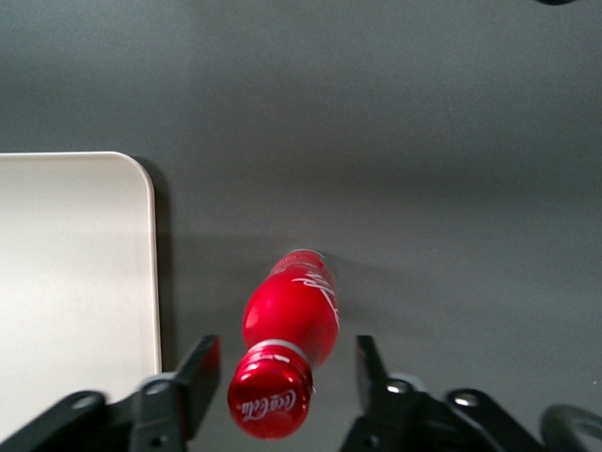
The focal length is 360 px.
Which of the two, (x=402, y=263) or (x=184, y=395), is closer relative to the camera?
(x=184, y=395)

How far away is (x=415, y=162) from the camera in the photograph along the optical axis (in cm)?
28.8

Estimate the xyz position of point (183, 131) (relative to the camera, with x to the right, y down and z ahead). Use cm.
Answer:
(-10.0, -7.8, 29.7)

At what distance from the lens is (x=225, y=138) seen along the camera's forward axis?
0.295 m

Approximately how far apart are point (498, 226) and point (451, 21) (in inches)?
6.50

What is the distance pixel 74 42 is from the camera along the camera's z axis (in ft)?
0.975

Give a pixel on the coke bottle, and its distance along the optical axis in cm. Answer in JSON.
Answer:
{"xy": [287, 345], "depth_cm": 12.9}

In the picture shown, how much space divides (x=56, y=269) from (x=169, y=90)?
0.182m

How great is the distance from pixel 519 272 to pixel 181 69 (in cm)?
32.0

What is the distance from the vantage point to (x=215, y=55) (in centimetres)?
29.1

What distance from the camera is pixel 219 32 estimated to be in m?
0.290

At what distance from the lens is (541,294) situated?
29.0cm

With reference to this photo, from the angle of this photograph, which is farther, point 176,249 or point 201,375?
point 176,249

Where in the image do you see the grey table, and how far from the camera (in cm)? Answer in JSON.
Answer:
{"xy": [424, 141], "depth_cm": 28.7}

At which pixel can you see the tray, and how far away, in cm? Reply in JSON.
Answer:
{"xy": [75, 283], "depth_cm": 31.0}

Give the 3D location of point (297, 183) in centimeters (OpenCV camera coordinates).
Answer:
(-0.6, -3.5, 29.4)

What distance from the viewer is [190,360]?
4.97 inches

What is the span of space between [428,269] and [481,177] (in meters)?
0.084

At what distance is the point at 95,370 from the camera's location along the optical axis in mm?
315

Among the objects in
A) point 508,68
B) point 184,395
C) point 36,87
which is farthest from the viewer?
point 36,87
